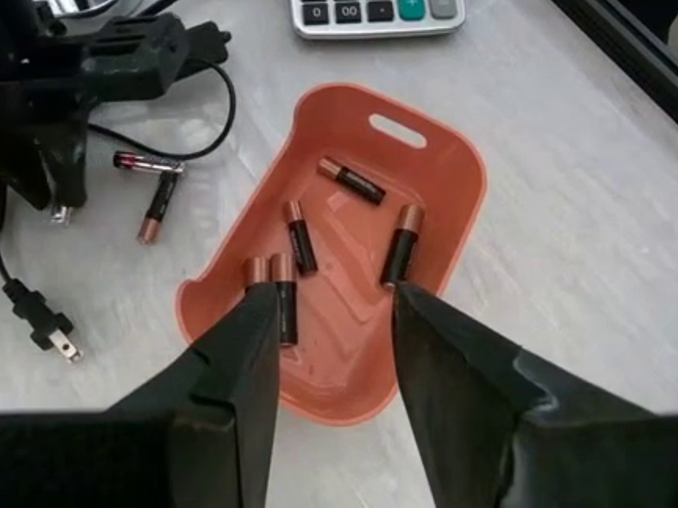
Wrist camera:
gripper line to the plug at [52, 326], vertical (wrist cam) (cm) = down: 8.4
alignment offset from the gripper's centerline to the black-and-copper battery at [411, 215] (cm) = right: 5.3; down: 4.1
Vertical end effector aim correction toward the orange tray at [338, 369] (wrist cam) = down
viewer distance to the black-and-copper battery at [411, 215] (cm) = 29.0
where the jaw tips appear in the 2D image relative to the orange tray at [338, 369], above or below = above
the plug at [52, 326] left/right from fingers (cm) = left: 13.6
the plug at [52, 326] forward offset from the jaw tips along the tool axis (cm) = 12.9
